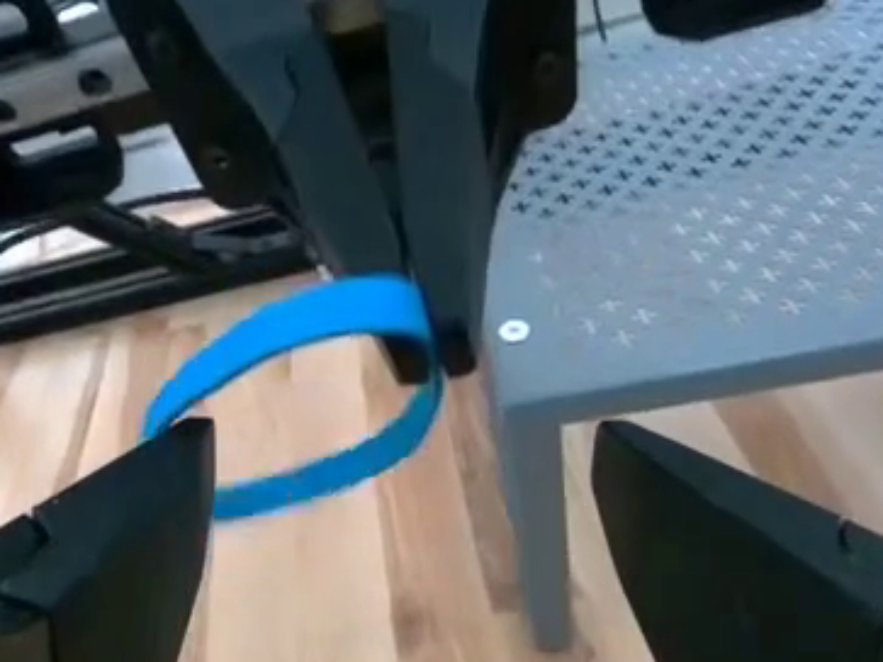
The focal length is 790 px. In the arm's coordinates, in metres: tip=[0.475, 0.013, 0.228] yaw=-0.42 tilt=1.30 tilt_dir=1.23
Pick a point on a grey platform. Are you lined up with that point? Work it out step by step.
Grey platform: pixel (803, 210)
Going straight down, the gripper lands at: (407, 450)
Error right in the picture ≈ 0.128 m
Error up in the picture ≈ 0.152 m
Picture right, in the arm's axes = (cos(yaw), sin(yaw)) = (cos(-0.42), sin(-0.42)) = (0.913, -0.408)
Picture up, in the arm's axes = (-sin(yaw), cos(yaw)) = (0.408, 0.913)
Move = error right · picture right + error up · picture up = 0.128 · (0.913, -0.408) + 0.152 · (0.408, 0.913) = (0.179, 0.087) m
Target = tip + move = (0.475, 0.013) + (0.179, 0.087) = (0.654, 0.100) m
Distance to move = √(0.179² + 0.087²) = 0.199 m
Lined up (within 0.02 m)? 0.199 ≥ 0.02, so no
